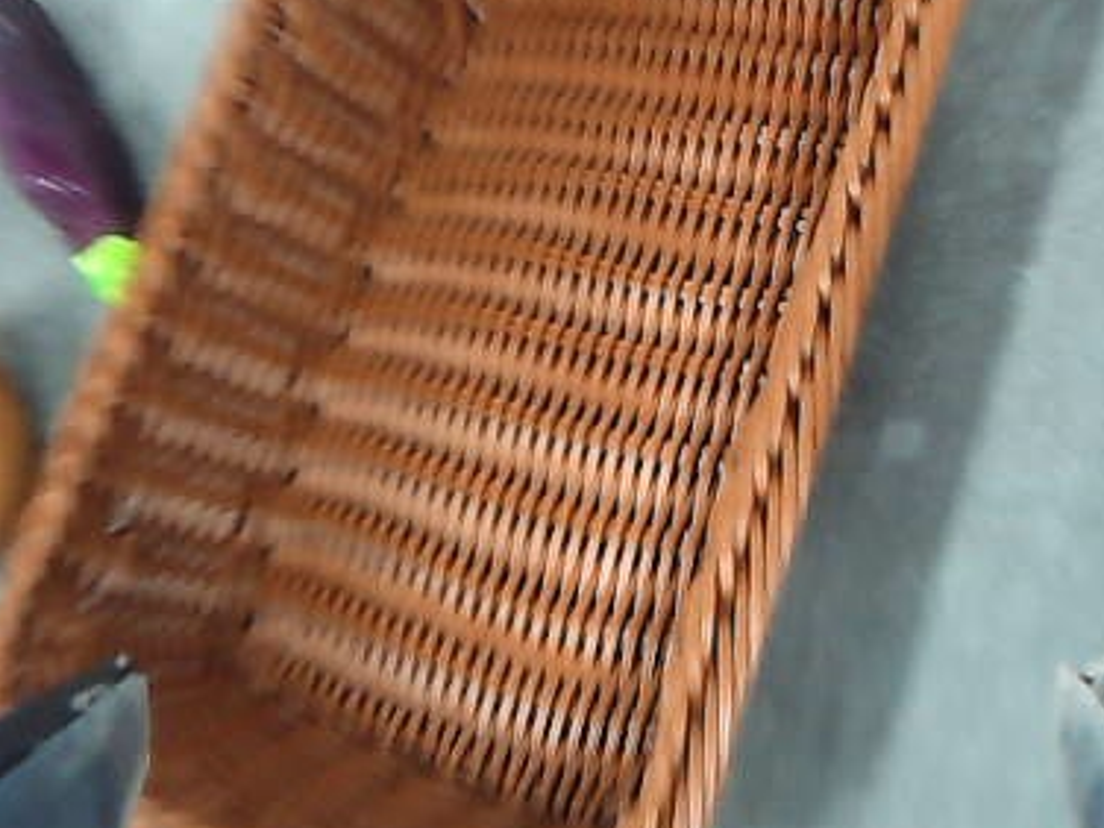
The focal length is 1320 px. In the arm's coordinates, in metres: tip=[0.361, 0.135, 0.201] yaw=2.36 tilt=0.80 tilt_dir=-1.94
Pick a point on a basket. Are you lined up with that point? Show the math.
Basket: at (436, 456)
Where the gripper would land, going straight down: (936, 822)
Error right in the picture ≈ -0.122 m
Error up in the picture ≈ 0.095 m
Picture right, in the arm's axes = (cos(yaw), sin(yaw)) = (cos(2.36), sin(2.36)) = (-0.710, 0.704)
Picture up, in the arm's axes = (-sin(yaw), cos(yaw)) = (-0.704, -0.710)
Move = error right * picture right + error up * picture up = -0.122 * (-0.710, 0.704) + 0.095 * (-0.704, -0.710) = (0.020, -0.153) m
New position = tip + move = (0.361, 0.135) + (0.020, -0.153) = (0.381, -0.018) m
Length of the move = sqrt(0.020^2 + (-0.153)^2) = 0.154 m
Lined up (within 0.02 m)? 0.154 >= 0.02, so no
